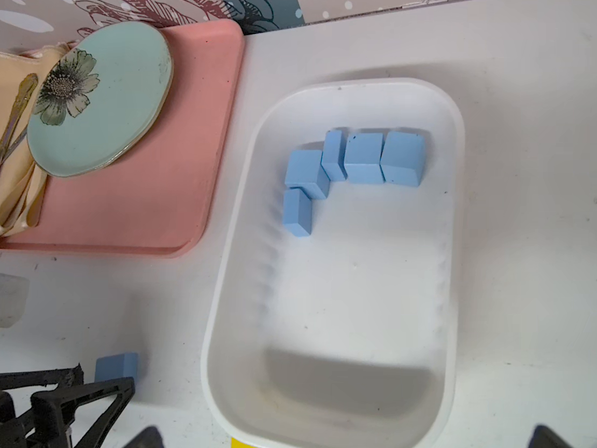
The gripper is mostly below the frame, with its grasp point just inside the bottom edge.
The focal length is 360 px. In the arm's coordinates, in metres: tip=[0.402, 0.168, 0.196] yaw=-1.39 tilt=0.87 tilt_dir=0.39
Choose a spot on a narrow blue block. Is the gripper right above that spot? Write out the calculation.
Narrow blue block: pixel (304, 176)
Spot straight below the gripper: (408, 411)
Error right in the image ≈ -0.074 m
Error up in the image ≈ 0.169 m
Image right, in the arm's axes = (cos(yaw), sin(yaw)) = (cos(-1.39), sin(-1.39)) = (0.180, -0.984)
Image up, in the arm's axes = (-sin(yaw), cos(yaw)) = (0.984, 0.180)
Move = error right × image right + error up × image up = -0.074 × (0.180, -0.984) + 0.169 × (0.984, 0.180) = (0.153, 0.103) m
New position = tip + move = (0.402, 0.168) + (0.153, 0.103) = (0.555, 0.271) m
Length of the move = √(0.153² + 0.103²) = 0.184 m
Lined up (within 0.02 m)? 0.184 ≥ 0.02, so no
